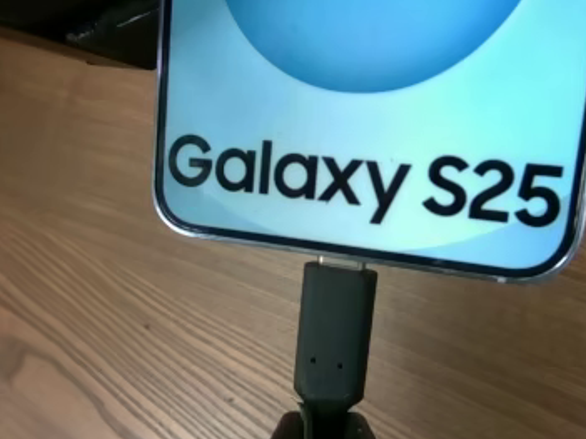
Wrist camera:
Compute the depth of pixel (476, 333) in camera coordinates.
I'd say 319 mm.
Camera distance of pixel (5, 316)?
Its depth is about 550 mm.
Pixel (194, 339) further away than pixel (102, 154)? (Y/N)
N
Compute the norm of the vector from pixel (5, 316) to pixel (194, 339).
Estimated: 243 mm.
Find the distance between pixel (126, 60) and pixel (418, 127).
It comes to 78 mm.
Pixel (396, 302) is how far from the camera?
The depth is 349 mm.
